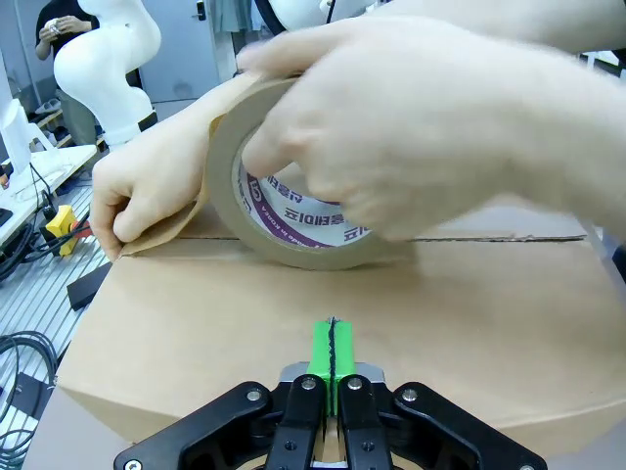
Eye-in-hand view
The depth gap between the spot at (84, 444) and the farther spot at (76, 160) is 611 millimetres.
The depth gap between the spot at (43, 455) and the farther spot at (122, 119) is 360 millimetres.
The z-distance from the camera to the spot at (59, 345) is 453 millimetres.
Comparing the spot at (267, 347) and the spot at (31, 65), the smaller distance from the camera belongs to the spot at (267, 347).
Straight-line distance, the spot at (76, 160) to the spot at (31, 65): 2808 millimetres.
